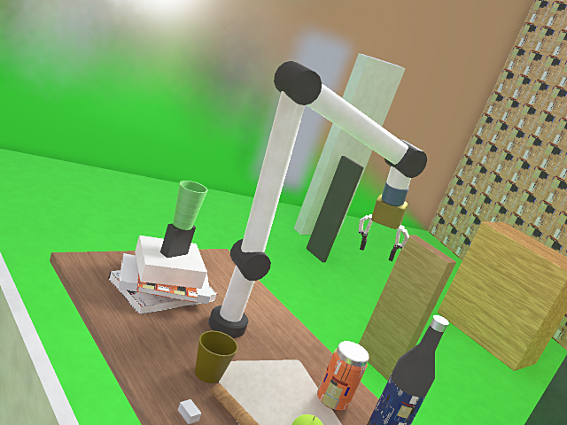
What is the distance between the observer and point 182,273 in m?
1.308

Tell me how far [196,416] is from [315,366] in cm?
37.8

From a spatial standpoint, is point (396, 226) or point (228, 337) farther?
point (396, 226)

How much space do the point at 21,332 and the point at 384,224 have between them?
34.94 inches

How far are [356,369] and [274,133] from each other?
1.682ft

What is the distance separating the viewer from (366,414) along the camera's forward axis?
1.205 metres

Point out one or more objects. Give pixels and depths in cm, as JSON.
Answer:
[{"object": "box", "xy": [176, 241], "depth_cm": 132.0}, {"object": "block", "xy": [190, 412], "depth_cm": 101.3}, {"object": "bottle", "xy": [409, 380], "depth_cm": 105.0}, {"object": "cup", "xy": [188, 204], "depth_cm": 128.0}]

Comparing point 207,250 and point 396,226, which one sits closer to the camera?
point 396,226

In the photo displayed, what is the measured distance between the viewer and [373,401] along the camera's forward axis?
125.8cm

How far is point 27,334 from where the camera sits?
74.1cm

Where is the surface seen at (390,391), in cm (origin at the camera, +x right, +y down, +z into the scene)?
(20.7, 34.8, 108.1)

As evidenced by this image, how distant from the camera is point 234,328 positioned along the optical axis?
1.286 m

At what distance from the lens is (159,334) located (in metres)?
1.224

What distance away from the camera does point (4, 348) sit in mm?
791

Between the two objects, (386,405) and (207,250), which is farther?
(207,250)

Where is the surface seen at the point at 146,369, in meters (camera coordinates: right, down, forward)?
(-0.272, 0.312, 1.107)

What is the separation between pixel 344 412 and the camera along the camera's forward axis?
1189mm

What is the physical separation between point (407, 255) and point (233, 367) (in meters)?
1.766
